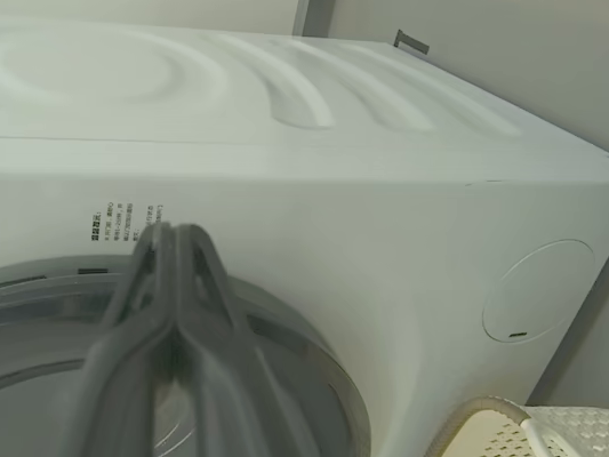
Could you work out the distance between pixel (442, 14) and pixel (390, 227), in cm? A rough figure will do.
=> 48 centimeters.
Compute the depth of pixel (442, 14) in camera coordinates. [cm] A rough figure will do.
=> 77 centimeters.
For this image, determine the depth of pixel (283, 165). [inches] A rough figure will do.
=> 14 inches.
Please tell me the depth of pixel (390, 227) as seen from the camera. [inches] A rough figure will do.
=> 16 inches.
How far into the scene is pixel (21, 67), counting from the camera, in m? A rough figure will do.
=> 0.40 meters.
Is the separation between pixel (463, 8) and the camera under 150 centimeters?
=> Yes.
